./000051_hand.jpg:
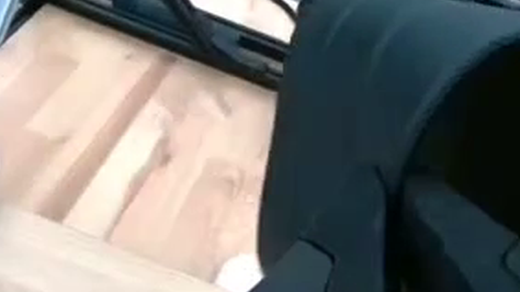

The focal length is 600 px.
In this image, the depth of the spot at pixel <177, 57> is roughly 753 mm.
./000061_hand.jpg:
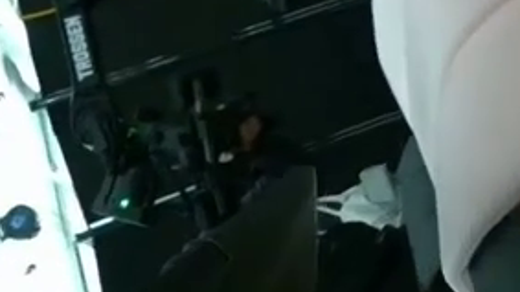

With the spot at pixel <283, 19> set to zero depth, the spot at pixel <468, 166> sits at -2500 mm.
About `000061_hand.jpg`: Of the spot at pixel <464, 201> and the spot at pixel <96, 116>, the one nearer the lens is the spot at pixel <464, 201>.
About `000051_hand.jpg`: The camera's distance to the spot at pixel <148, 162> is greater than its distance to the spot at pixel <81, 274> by 241 mm.
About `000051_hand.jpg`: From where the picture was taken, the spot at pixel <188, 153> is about 667 mm away.
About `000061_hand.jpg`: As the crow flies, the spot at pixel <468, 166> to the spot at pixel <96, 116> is 717 mm.
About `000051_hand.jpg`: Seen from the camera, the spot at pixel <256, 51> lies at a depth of 760 mm.
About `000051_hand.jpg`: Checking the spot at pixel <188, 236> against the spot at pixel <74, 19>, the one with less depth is the spot at pixel <188, 236>.
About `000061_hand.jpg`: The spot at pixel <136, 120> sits 774 mm from the camera.
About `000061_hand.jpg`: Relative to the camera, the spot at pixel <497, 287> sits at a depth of 86 mm.
